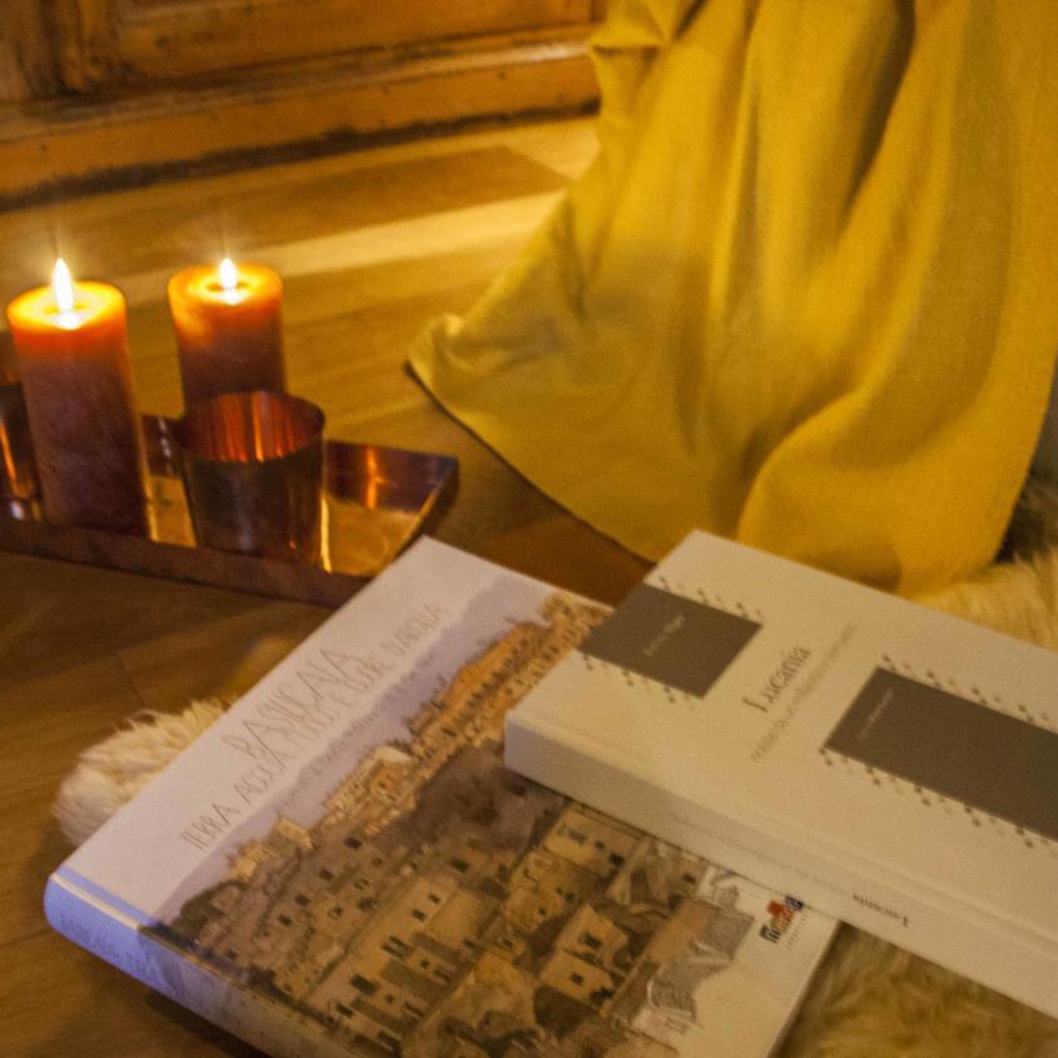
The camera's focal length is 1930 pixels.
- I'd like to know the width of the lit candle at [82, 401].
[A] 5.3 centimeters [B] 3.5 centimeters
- [A] 5.3 centimeters
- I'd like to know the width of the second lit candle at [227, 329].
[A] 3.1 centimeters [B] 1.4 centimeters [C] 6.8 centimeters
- [C] 6.8 centimeters
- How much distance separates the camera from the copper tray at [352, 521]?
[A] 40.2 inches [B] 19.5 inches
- [A] 40.2 inches
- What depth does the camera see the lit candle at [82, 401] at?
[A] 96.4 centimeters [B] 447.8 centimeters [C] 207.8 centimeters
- [A] 96.4 centimeters
